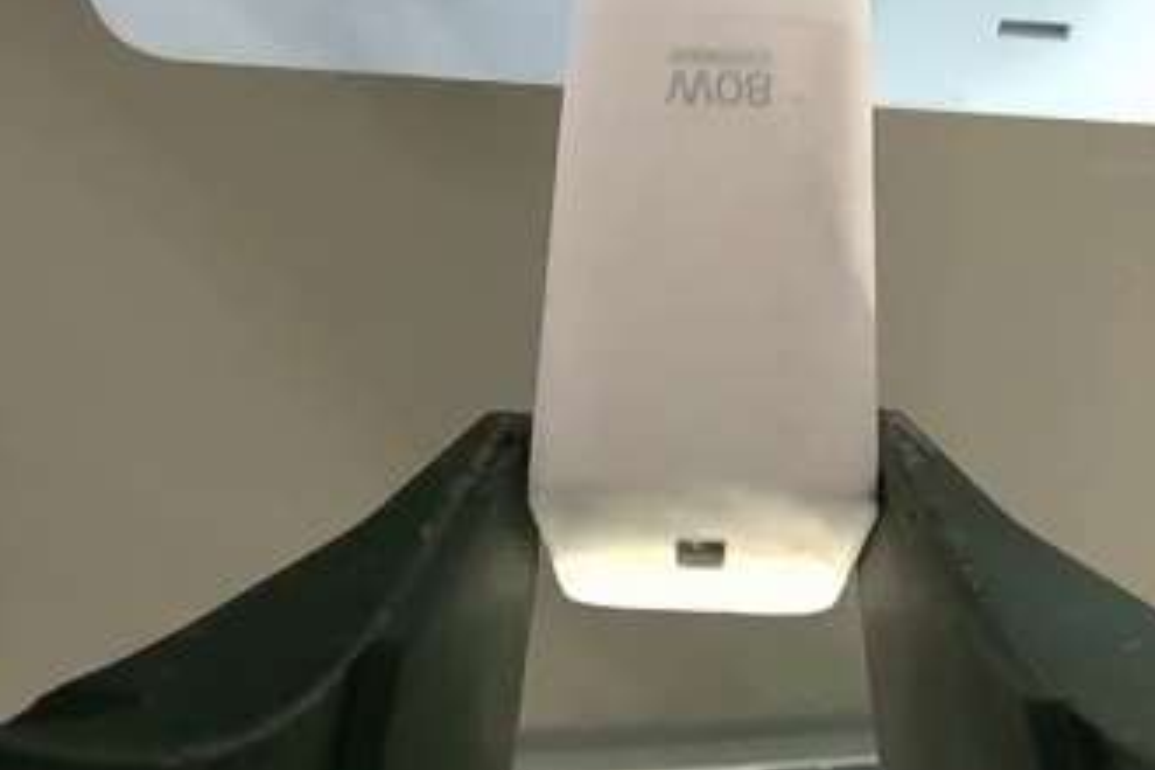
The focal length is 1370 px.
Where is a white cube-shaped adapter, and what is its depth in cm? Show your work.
Position in the image: (708, 316)
Edges: (548, 280), (873, 289)
Size in pixels = sqrt((873 - 548)^2 + (289 - 280)^2) = 325 px
Real size ≈ 3.1 cm
Depth = focal length * real size / size in pixels = 1370 * 3.1 / 325 = 13.1 cm
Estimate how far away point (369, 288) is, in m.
0.24
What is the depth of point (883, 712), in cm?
12.9
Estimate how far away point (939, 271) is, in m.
0.22
